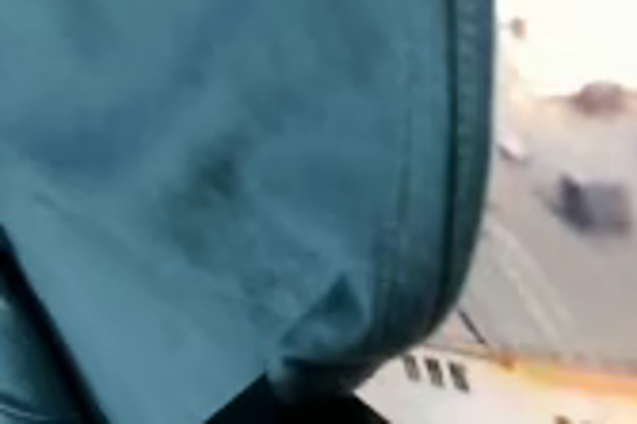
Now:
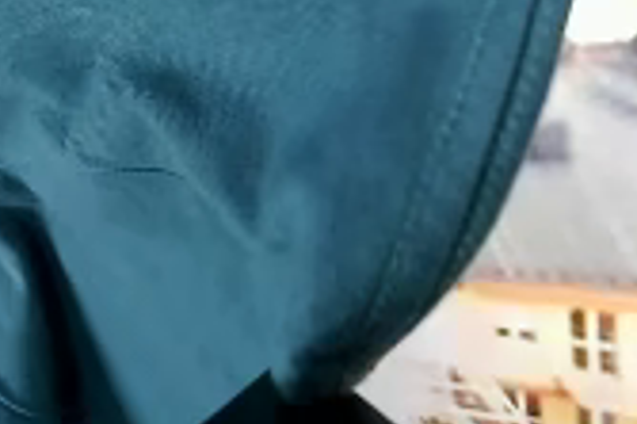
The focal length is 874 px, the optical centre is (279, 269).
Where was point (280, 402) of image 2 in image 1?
on the gripper
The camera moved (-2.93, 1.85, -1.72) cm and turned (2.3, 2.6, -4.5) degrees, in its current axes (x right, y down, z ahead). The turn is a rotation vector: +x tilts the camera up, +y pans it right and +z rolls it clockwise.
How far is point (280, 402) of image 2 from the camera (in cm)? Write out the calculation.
In image 1: it moves with the camera, so can't triangulate
Depth by eye ≈ 14.1 cm
